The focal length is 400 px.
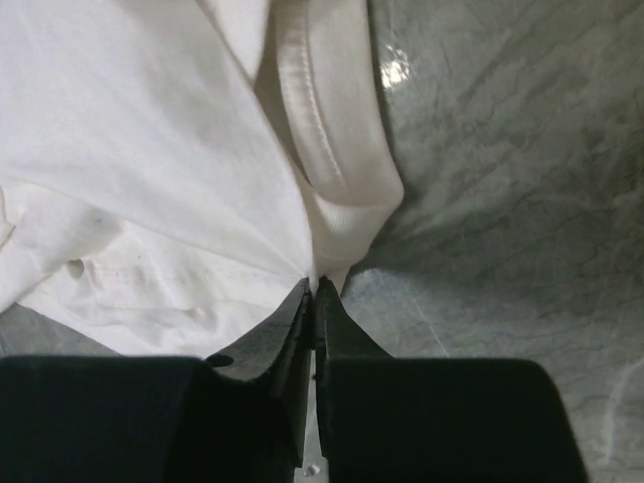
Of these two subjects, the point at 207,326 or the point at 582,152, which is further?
the point at 207,326

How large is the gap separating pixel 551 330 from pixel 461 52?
0.096 m

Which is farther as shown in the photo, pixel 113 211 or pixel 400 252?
pixel 113 211

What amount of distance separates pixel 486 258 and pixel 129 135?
0.463ft

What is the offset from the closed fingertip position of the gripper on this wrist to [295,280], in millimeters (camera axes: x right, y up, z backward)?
(-9, 2, -12)

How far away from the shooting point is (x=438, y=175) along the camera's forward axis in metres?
0.132

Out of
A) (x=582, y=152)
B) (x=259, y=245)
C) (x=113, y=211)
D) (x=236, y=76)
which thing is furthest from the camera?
(x=113, y=211)

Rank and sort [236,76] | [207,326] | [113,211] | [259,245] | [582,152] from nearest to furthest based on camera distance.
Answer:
[582,152] < [236,76] < [259,245] < [113,211] < [207,326]

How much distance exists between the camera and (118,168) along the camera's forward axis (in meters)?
0.165

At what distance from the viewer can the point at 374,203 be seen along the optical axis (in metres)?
0.137

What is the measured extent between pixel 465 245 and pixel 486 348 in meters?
0.043

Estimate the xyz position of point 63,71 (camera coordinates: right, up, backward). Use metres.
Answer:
(-0.104, 0.065, -0.153)

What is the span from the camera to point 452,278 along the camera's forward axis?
0.144 m

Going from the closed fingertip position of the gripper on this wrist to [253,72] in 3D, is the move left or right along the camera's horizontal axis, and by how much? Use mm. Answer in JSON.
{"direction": "left", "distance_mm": 20}

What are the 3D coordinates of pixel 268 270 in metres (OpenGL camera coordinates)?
(-0.026, -0.013, -0.165)

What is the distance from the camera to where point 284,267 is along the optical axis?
0.157 meters

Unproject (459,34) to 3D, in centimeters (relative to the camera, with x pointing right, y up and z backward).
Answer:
(3.7, 5.9, -11.3)

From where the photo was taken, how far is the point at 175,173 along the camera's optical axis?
0.503ft

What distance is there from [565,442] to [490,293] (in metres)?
0.116

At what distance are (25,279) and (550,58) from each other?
0.319 metres

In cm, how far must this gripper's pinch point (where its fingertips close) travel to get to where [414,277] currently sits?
3.7

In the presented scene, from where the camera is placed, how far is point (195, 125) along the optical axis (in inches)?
5.49

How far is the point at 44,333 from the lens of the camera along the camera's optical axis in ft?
1.087

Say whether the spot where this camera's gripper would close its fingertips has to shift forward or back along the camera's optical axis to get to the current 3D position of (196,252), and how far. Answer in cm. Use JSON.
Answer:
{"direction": "forward", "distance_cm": 3.9}

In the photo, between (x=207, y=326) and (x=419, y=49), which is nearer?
(x=419, y=49)

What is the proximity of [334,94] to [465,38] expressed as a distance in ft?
0.137

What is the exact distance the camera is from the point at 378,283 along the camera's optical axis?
6.27 inches
